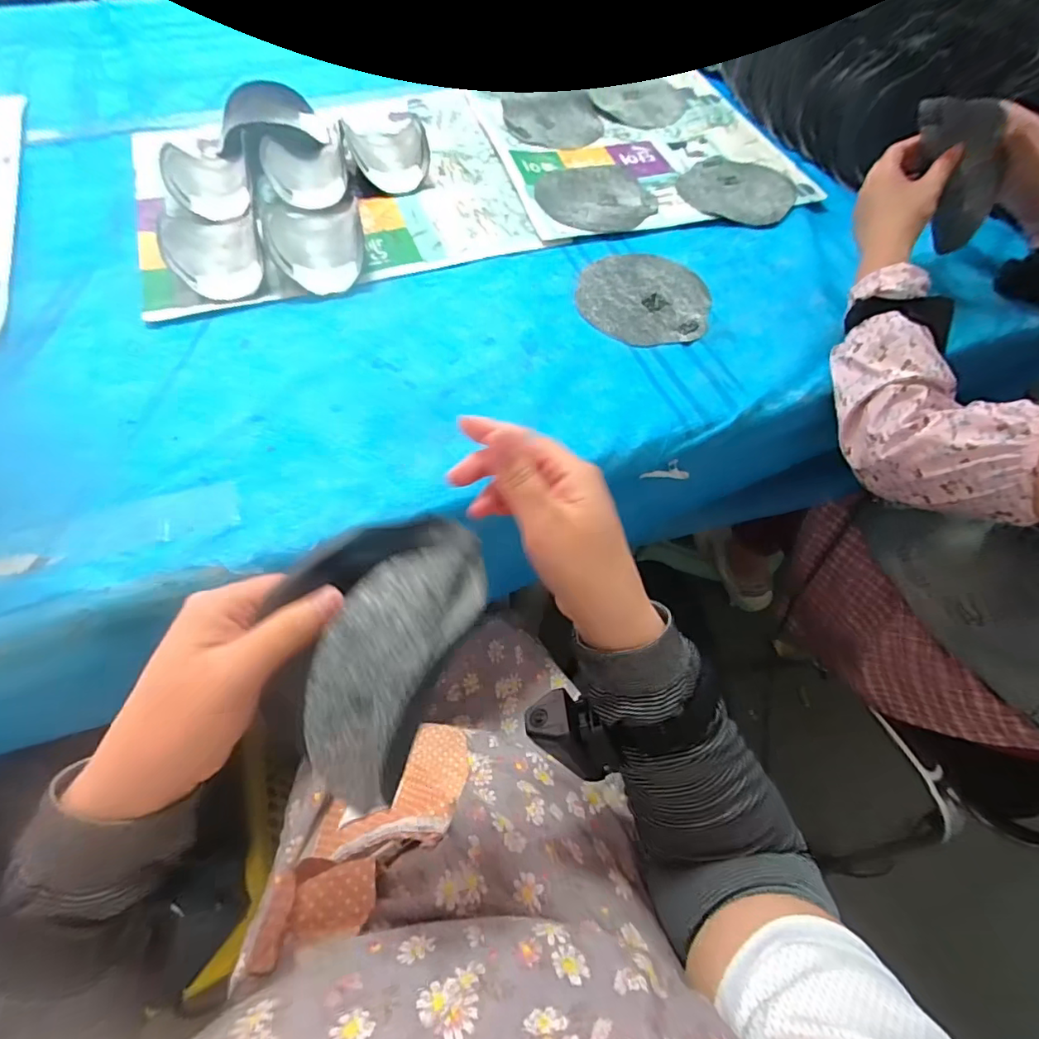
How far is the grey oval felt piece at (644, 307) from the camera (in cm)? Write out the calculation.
Endpoints: (575, 301), (712, 301)
Actual size ≈ 15.1 cm
Size in the image = 712 - 575 = 137 px
Focal length ≈ 520 px
Depth = focal length · actual size / size in the image = 520 · 15.1 / 137 = 57.3 cm
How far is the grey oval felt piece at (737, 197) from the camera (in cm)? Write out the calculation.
Endpoints: (680, 175), (792, 208)
Actual size ≈ 15.2 cm
Size in the image = √((792 - 680)² + (208 - 175)²) = 117 px
Depth = focal length · actual size / size in the image = 520 · 15.2 / 117 = 67.6 cm
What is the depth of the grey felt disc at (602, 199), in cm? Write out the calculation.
Endpoints: (536, 202), (655, 198)
Actual size ≈ 15.0 cm
Size in the image = √((655 - 536)² + (202 - 198)²) = 119 px
Depth = focal length · actual size / size in the image = 520 · 15.0 / 119 = 65.5 cm
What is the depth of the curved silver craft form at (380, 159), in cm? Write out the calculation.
Endpoints: (344, 145), (429, 145)
Actual size ≈ 10.8 cm
Size in the image = 429 - 344 = 85 px
Depth = focal length · actual size / size in the image = 520 · 10.8 / 85 = 66.1 cm
